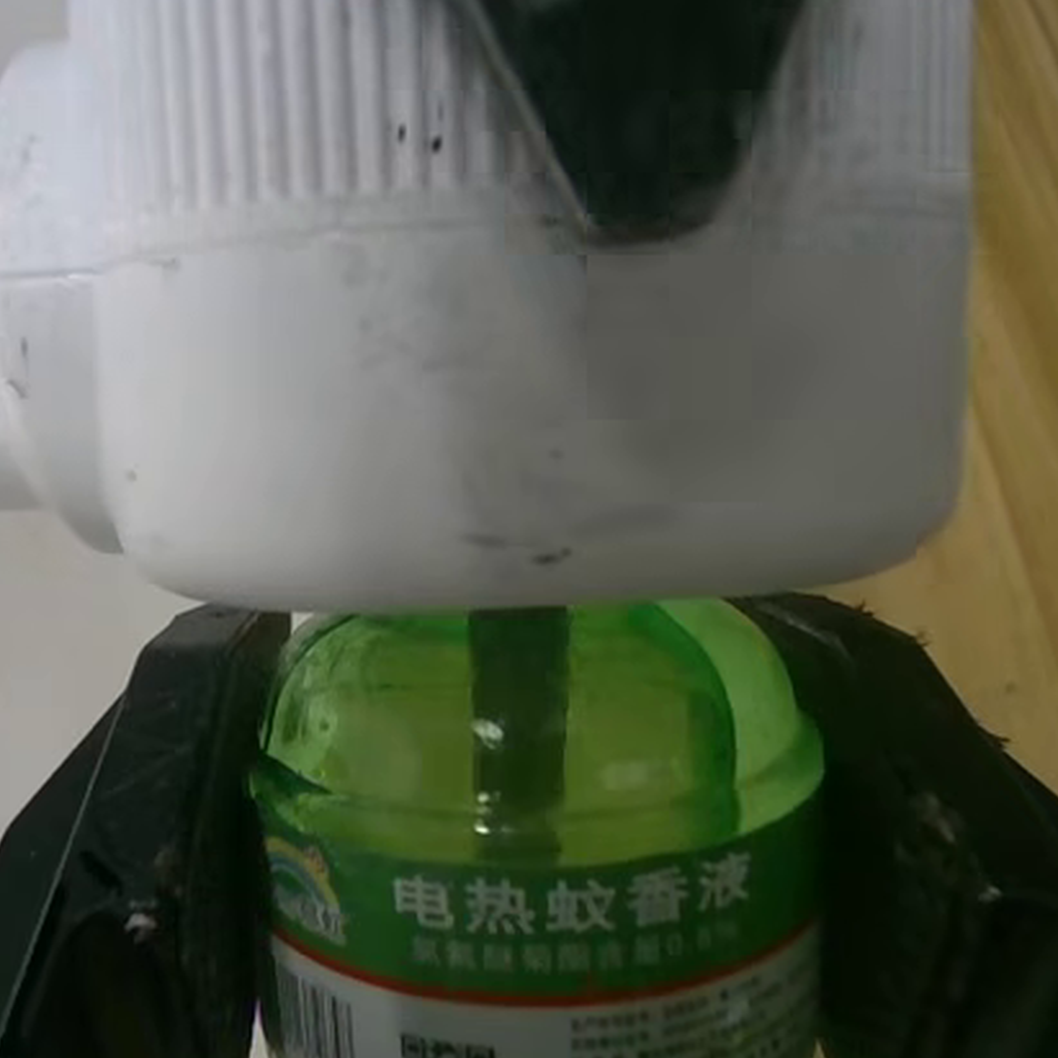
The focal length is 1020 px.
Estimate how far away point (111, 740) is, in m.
0.069
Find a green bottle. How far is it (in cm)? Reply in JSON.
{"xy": [529, 1025], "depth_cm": 5.9}
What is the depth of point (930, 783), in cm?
6.1
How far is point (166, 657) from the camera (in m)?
0.076
